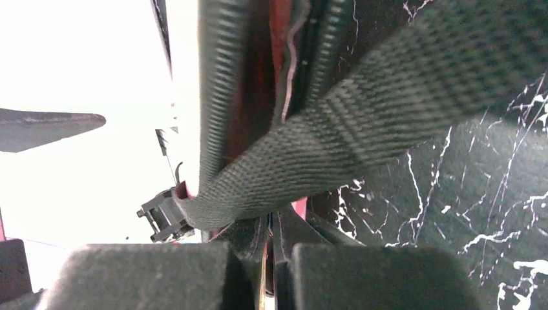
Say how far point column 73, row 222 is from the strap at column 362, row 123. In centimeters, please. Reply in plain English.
About 81.5 centimetres, straight-line.

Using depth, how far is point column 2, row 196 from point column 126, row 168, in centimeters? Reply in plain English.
Roughly 23.9 centimetres in a straight line.

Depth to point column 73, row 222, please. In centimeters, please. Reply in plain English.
About 67.6 centimetres from the camera.

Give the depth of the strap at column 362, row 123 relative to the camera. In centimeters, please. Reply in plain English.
It's roughly 6.3 centimetres from the lens.

